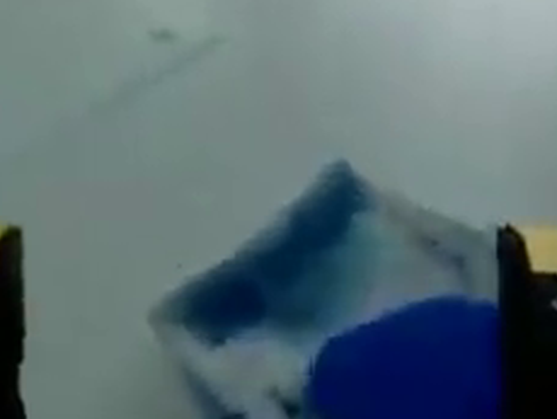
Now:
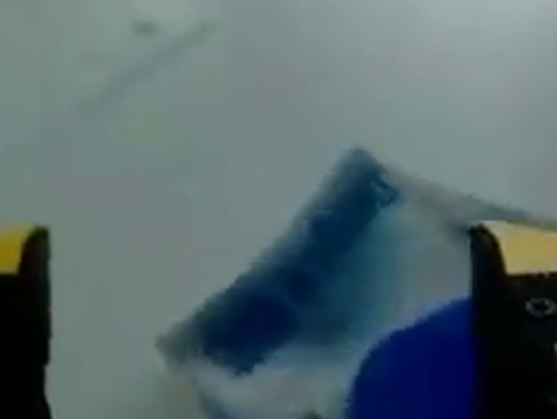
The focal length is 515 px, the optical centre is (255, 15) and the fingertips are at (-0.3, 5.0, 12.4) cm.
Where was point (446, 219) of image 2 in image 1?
[414, 229]
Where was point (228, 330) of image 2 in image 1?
[209, 306]
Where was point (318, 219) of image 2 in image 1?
[299, 217]
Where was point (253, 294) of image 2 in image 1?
[235, 277]
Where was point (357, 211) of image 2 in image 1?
[334, 216]
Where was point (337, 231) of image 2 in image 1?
[315, 231]
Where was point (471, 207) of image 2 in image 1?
[436, 221]
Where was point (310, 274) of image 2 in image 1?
[287, 265]
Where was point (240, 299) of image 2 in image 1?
[224, 280]
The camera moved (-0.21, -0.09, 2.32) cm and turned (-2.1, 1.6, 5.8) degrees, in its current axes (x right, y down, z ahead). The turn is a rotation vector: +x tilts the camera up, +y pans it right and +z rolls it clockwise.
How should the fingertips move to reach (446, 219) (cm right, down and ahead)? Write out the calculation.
Same point in image 1: (414, 229)
Lens distortion: large, but it has little effect on this depth
Corrected for the turn = (414, 229) rotated by (2.1, -1.6, -5.8) degrees = (416, 190)
Shift in x = 416 - 446 = -30 px
Pixels from centre = 416 - 255 = 161 px
Depth = (focal length * move right - pixels from centre * move ahead) / shift = (515 * (-0.21) - 161 * 2.32) / (-30) = (-108.15 - 373.52) / (-30) = -481.67 / (-30) = 16.1 cm
Right of the camera: about 6.7 cm
Down from the camera: about 7.1 cm
From the fingertips = (right, down, depth) - fingertips = (6.7, 7.1, 16.1) - (-0.3, 5.0, 12.4) = (7.0, 2.1, 3.7) cm
Between the fingers? no
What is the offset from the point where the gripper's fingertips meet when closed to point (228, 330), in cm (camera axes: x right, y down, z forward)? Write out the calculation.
Same point in image 1: (209, 306)
Lens distortion: too large to triangulate
Estimated depth: about 13.3 cm
Right of the camera: about -0.8 cm
Down from the camera: about 9.4 cm
From the fingertips = (right, down, depth) - fingertips = (-0.8, 9.4, 13.3) - (-0.3, 5.0, 12.4) = (-0.5, 4.4, 0.9) cm
Between the fingers? no
